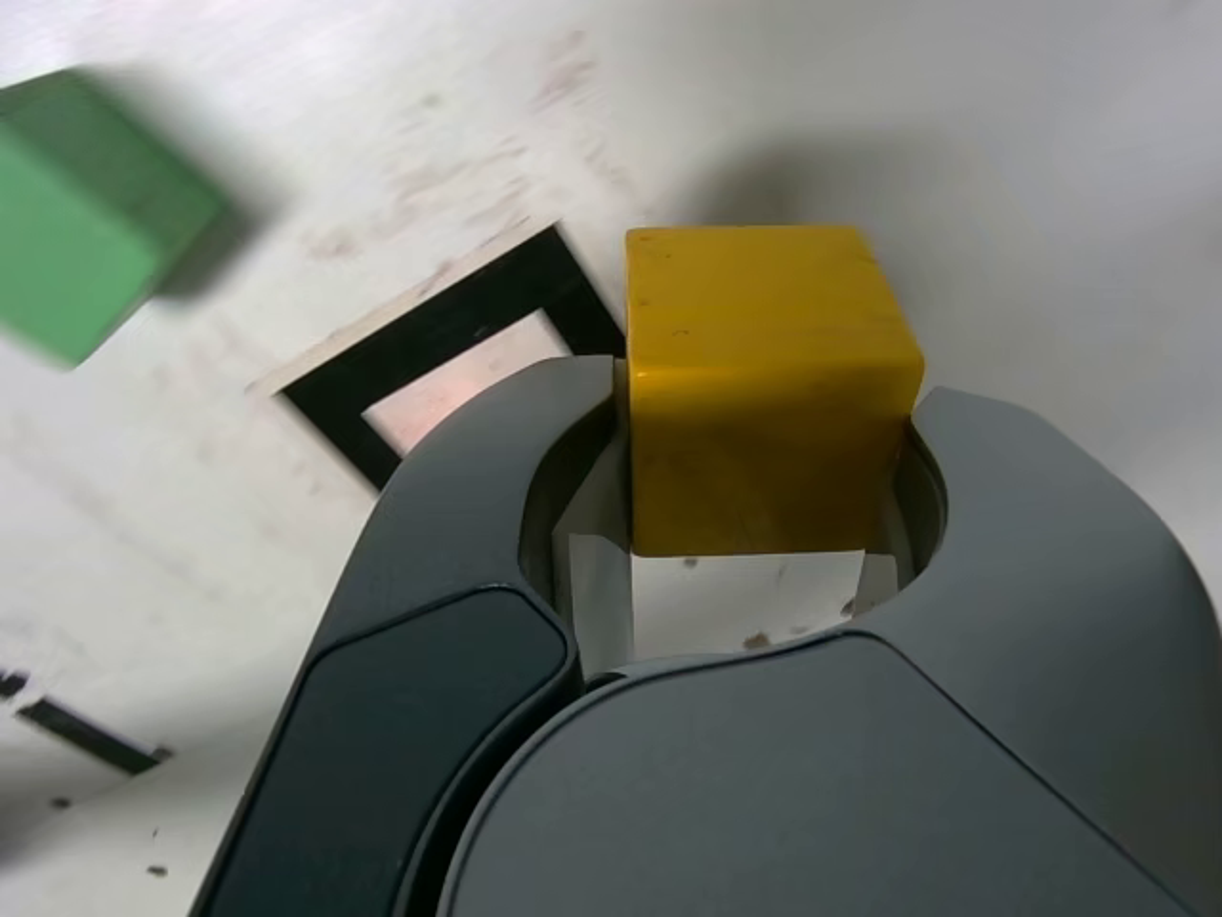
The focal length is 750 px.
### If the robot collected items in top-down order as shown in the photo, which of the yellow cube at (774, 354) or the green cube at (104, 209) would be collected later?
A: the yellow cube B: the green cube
A

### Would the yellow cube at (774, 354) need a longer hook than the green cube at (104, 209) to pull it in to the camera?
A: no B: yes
A

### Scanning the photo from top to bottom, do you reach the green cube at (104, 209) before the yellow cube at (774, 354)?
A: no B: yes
B

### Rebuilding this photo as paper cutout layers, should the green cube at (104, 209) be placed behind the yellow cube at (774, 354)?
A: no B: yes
B

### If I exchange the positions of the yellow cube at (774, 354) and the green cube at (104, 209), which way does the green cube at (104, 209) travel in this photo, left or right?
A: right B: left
A

